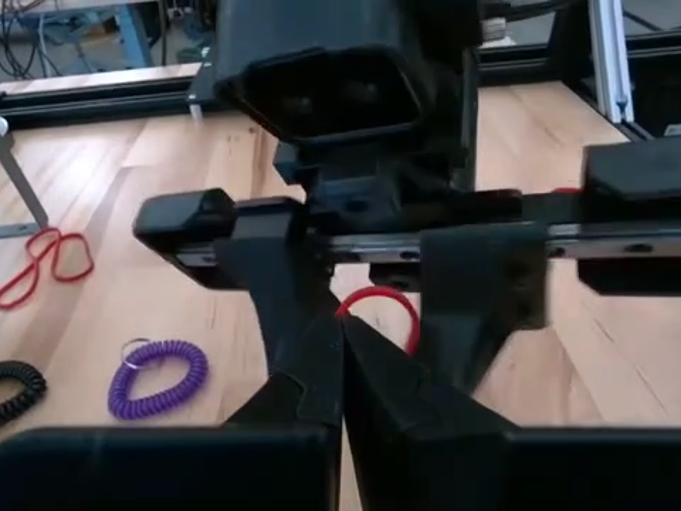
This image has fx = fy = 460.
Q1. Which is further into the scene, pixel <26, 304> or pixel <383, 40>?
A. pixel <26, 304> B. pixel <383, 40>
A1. A. pixel <26, 304>

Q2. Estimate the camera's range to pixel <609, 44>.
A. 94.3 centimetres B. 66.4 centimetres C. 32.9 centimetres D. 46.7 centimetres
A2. D. 46.7 centimetres

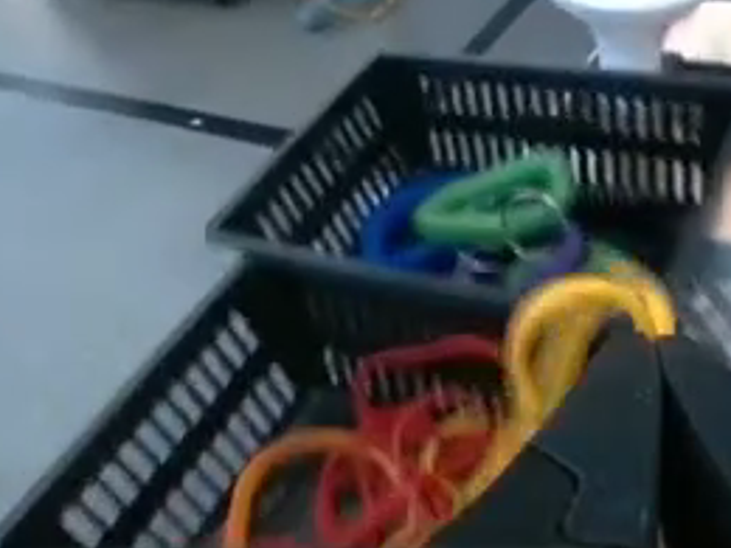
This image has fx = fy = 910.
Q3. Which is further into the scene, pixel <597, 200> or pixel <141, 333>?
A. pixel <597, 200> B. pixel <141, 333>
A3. B. pixel <141, 333>

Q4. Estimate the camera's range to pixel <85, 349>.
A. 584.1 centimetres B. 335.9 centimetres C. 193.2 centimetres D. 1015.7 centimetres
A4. C. 193.2 centimetres

